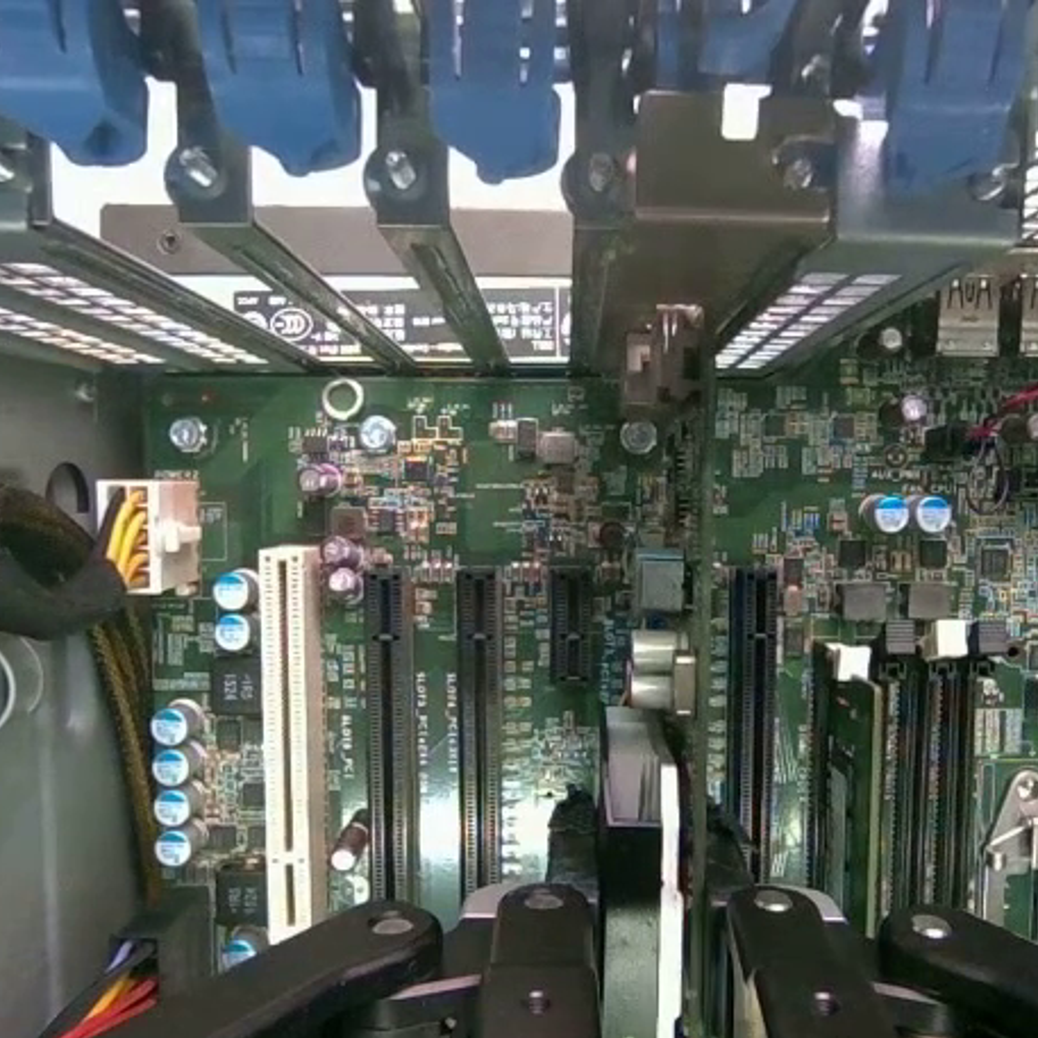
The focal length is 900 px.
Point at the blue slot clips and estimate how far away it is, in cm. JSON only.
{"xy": [491, 82], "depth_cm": 8.0}
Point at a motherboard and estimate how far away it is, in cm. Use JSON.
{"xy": [968, 591], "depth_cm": 20.6}
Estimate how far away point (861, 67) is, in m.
0.084
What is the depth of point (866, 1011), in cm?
8.1
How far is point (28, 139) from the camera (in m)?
0.088
